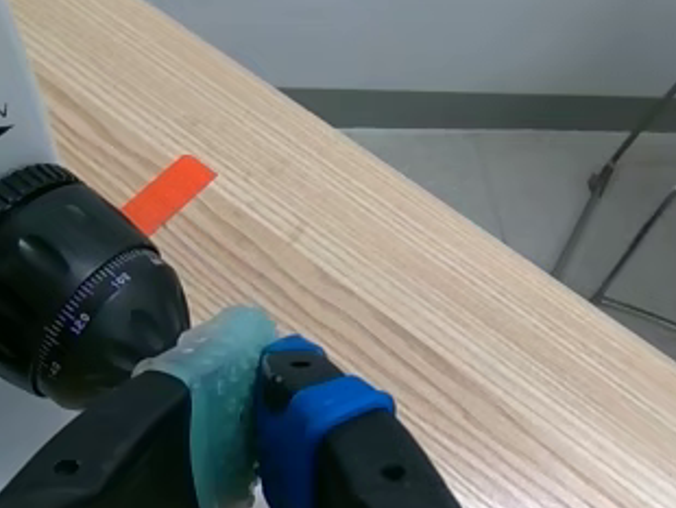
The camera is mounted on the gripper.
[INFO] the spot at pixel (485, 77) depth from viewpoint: 5 feet
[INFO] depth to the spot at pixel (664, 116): 5 feet
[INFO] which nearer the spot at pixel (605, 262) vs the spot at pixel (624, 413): the spot at pixel (624, 413)
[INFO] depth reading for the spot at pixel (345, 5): 4 feet
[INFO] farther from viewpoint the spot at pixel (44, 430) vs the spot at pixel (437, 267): the spot at pixel (437, 267)
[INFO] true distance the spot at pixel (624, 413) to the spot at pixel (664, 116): 4 feet
